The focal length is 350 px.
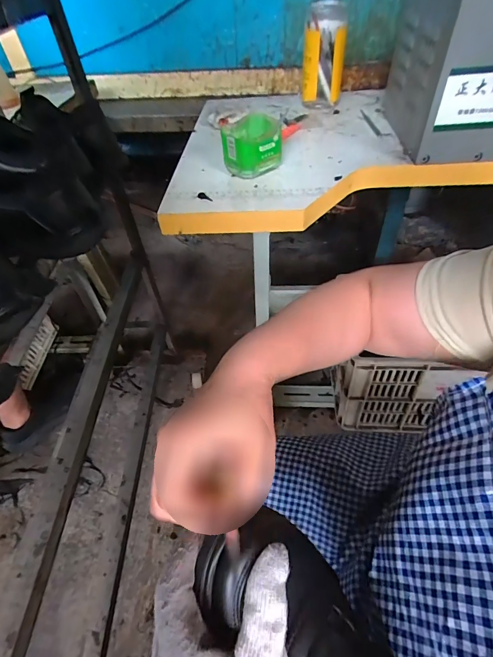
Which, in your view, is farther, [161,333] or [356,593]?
[161,333]

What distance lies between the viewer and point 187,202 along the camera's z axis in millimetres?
554

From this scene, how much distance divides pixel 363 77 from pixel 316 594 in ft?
3.868

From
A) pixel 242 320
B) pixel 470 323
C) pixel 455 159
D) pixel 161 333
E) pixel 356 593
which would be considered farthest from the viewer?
pixel 242 320

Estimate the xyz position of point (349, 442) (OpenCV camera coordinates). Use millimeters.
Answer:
(157, 175, 529)

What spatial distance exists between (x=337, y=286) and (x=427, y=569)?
26.1 cm

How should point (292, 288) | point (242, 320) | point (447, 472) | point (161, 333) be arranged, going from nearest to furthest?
point (447, 472) < point (161, 333) < point (292, 288) < point (242, 320)

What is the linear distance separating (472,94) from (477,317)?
411 mm

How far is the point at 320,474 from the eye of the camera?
1.596ft

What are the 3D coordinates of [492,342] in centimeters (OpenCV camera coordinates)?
(19.2, 1.1, 26.9)

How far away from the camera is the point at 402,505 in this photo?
0.283 m

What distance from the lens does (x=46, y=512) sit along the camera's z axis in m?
0.445

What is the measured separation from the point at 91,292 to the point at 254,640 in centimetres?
93.5

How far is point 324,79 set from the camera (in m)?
0.772

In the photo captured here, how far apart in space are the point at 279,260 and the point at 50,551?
1489 mm

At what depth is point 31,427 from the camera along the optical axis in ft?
3.469

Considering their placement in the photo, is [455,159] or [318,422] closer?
[455,159]

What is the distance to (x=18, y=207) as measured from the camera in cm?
37.8

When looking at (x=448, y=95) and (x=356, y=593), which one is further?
(x=448, y=95)

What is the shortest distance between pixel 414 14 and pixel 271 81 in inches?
22.84

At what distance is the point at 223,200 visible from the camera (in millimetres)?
549

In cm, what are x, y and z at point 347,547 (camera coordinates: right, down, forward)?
(13.6, 29.6, 46.6)

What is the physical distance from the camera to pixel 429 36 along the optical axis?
0.548 meters
